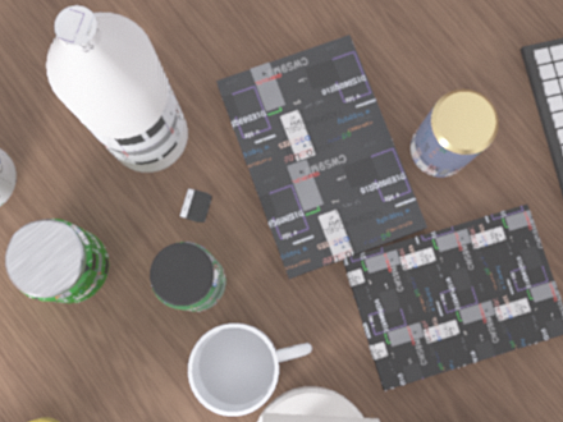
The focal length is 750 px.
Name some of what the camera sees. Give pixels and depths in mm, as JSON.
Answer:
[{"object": "jar", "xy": [56, 261], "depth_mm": 720}, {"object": "book", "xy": [320, 156], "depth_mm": 828}, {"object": "mug", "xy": [237, 368], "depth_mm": 805}]

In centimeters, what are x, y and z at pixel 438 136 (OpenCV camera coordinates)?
(15.2, -7.3, 72.6)

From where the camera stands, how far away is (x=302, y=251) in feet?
2.664

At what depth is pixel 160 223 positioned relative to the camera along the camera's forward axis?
832 mm

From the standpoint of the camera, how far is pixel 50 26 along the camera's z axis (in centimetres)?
86.5

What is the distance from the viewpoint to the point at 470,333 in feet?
2.629

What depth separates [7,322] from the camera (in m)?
0.815

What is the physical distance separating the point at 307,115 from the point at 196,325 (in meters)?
0.260

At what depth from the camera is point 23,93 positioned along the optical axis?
2.797ft

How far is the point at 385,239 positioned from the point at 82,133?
0.358m

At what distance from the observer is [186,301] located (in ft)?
2.241

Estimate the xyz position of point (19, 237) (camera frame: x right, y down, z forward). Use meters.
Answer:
(-0.250, 0.025, 0.724)

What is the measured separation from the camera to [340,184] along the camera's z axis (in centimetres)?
82.3
